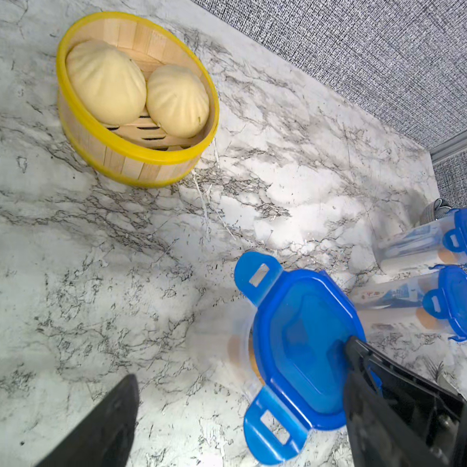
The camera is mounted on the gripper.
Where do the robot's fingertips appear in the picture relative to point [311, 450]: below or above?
The robot's fingertips appear above point [311, 450] in the picture.
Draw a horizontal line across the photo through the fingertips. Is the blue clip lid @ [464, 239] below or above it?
In the photo, the blue clip lid @ [464, 239] is above the fingertips.
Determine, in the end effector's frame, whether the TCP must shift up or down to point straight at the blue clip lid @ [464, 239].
Shift down.
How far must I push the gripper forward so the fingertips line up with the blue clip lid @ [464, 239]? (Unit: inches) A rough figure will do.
11 inches.
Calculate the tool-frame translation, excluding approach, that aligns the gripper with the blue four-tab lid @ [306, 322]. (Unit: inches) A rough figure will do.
Right by 2 inches, down by 1 inch.
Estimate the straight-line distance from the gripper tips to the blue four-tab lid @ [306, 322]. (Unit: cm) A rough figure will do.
8 centimetres.
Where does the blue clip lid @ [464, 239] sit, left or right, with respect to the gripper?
Right.
